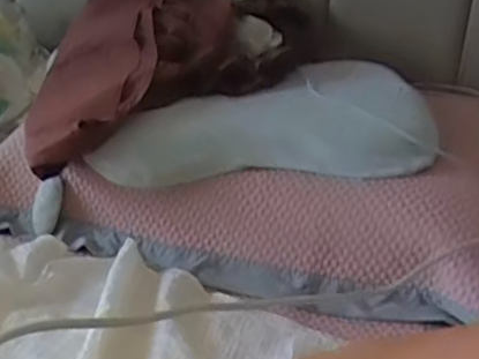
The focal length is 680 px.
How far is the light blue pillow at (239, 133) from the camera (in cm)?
71.8
